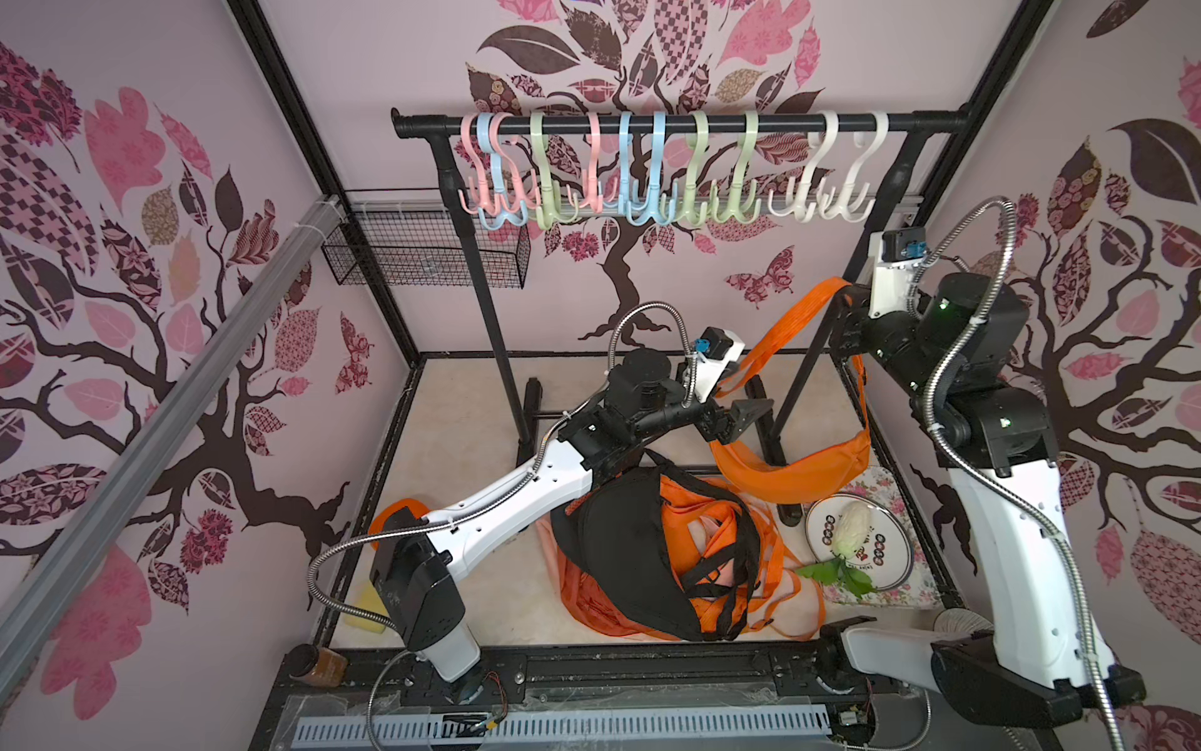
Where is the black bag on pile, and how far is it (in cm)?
(665, 545), 80.5 cm
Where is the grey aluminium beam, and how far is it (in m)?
(119, 480), 0.497 m
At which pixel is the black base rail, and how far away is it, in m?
(762, 672), 0.759 m
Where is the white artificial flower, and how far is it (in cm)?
(851, 530), 86.6 cm
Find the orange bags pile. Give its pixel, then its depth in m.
(636, 550), 0.774 m
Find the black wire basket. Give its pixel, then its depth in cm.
(407, 251), 123.5 cm
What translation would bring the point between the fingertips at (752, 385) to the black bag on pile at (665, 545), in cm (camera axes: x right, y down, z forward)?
-10.6, 28.0, 15.6
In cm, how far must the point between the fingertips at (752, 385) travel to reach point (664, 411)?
15.6
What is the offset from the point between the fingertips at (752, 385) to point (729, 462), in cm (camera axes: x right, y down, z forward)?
0.5, 13.1, 14.7
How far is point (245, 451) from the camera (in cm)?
70.3
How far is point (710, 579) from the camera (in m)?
0.816
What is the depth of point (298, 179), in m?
0.847
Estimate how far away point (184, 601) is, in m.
0.603
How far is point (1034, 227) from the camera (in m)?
0.720
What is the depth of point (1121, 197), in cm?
60.0
